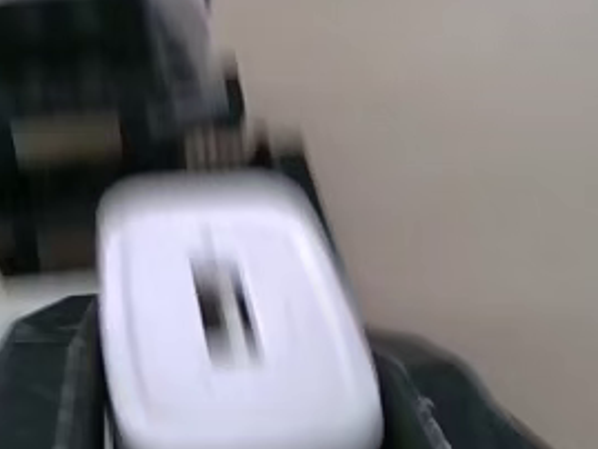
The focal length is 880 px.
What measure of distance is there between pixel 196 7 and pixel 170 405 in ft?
0.419

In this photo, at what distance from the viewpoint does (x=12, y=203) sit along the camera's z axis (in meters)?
0.159

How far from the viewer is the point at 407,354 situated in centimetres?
8.6

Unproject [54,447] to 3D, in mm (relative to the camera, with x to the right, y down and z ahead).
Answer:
(-18, 17, 64)

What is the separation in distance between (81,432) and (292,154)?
0.110 metres

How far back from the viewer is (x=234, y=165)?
0.165 meters

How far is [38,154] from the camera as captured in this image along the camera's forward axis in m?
0.151

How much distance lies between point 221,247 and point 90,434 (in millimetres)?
28

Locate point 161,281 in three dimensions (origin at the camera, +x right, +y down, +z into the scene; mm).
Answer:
(-14, 5, 85)

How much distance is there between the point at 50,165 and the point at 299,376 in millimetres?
93

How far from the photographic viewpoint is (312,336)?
8.1 centimetres

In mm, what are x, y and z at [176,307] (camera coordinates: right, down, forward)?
(-12, 8, 82)

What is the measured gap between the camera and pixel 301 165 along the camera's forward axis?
0.169m

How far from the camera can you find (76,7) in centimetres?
15.2

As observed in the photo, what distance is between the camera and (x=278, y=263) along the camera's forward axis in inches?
3.55

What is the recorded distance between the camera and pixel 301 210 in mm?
101
